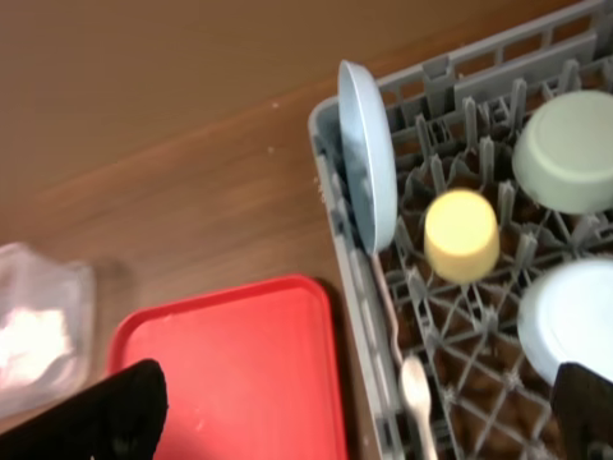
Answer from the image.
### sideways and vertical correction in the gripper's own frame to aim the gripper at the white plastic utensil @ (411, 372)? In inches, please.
1.8 inches right, 8.0 inches down

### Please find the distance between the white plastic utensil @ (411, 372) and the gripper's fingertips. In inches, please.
~11.8 inches

